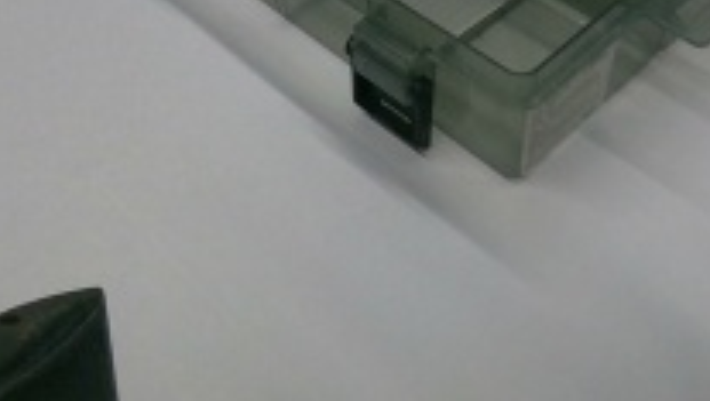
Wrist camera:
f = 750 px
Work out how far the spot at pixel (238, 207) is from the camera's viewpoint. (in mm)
207 millimeters
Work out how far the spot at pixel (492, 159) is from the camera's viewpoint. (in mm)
200 millimeters
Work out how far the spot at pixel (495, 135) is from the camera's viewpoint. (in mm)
191 millimeters
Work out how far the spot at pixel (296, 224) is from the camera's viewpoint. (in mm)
201 millimeters
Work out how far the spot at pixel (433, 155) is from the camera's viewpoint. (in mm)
209 millimeters
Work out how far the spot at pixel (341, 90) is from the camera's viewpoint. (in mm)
227 millimeters
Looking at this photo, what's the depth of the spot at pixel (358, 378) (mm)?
174 millimeters
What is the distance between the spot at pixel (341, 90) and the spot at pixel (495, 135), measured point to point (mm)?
56 millimeters
